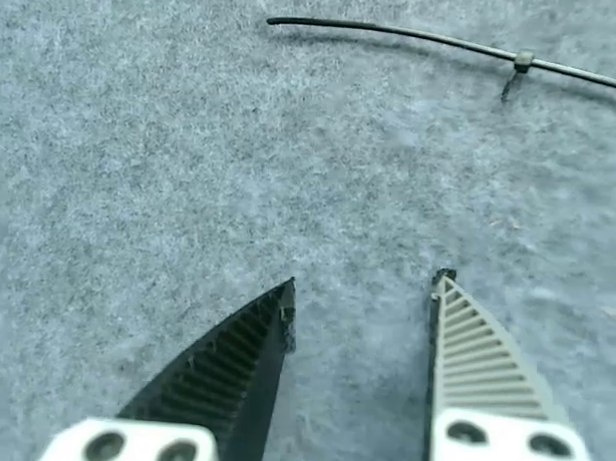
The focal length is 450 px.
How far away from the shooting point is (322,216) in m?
0.14

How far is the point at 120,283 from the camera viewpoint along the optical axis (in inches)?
6.31

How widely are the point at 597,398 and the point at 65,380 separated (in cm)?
16.8

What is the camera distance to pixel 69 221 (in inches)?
6.71

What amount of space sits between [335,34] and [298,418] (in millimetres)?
116

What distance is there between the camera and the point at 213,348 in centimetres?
10.2

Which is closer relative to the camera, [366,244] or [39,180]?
[366,244]

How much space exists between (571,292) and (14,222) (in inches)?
7.65

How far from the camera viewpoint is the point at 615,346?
0.354 feet

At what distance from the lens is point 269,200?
14.2 cm

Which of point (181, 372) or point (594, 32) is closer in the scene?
point (181, 372)

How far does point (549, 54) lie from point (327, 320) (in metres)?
0.09

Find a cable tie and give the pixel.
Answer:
(523,61)

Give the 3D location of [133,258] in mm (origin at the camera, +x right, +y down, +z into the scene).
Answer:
(-61, 10, 159)

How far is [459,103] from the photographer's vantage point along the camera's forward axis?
124 millimetres

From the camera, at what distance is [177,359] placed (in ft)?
0.32

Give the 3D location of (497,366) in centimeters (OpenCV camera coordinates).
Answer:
(3.8, 2.7, 9.0)
